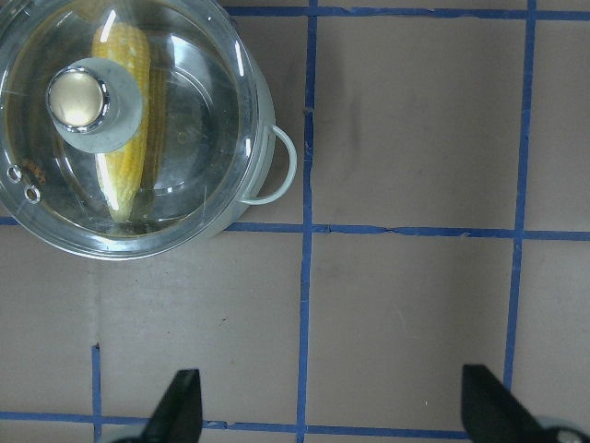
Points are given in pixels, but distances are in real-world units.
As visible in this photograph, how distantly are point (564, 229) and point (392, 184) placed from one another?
0.651 feet

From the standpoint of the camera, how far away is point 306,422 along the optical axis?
1.657 ft

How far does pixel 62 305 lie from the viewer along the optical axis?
0.51 m

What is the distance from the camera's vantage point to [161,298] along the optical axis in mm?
499

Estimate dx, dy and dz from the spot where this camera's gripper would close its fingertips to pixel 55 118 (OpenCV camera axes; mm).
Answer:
(-177, -128, 133)

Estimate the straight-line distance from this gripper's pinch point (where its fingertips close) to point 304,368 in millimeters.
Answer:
358

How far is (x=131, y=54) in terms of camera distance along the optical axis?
39.7 cm

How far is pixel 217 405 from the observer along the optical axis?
507 millimetres

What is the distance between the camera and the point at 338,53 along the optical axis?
47.0 cm

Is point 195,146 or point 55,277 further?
point 55,277

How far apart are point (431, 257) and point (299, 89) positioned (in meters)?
0.24

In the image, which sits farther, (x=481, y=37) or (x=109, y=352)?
(x=109, y=352)

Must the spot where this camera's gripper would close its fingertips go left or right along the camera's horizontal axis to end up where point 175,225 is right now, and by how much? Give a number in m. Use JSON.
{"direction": "left", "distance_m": 0.115}

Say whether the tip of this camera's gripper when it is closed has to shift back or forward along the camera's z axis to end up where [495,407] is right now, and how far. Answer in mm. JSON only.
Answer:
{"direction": "back", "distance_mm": 41}

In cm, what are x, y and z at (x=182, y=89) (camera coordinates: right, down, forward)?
(-11.8, -13.5, 44.0)

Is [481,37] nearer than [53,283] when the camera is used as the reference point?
Yes

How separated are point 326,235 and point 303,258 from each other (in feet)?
0.12

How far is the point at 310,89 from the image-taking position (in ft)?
1.56

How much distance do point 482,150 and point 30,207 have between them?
0.45m

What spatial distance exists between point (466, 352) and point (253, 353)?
24.4 cm

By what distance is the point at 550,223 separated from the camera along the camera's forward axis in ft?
1.56

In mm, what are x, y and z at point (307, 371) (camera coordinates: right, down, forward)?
(12, 175, 500)

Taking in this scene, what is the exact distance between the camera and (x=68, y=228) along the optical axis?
1.215ft

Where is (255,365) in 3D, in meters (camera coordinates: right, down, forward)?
(-0.048, 0.168, 0.502)

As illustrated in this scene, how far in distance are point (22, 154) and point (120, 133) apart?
0.13 m
